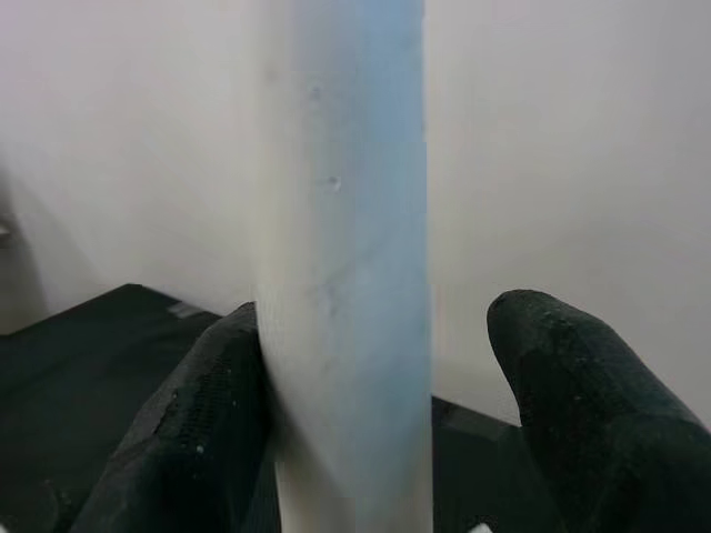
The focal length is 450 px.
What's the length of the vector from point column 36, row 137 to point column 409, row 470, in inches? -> distance from point column 36, row 137 to point column 409, row 470 is roughly 37.0 in
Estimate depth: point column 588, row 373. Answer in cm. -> From the lens, point column 588, row 373 is about 6.5 cm away.
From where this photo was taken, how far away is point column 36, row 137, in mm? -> Looking through the camera, point column 36, row 137 is about 780 mm away.
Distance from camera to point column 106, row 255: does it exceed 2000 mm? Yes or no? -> no
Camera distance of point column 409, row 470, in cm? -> From the viewpoint of this photo, point column 409, row 470 is 7.9 cm away.
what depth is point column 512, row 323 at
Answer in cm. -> Point column 512, row 323 appears at a camera distance of 8.6 cm.
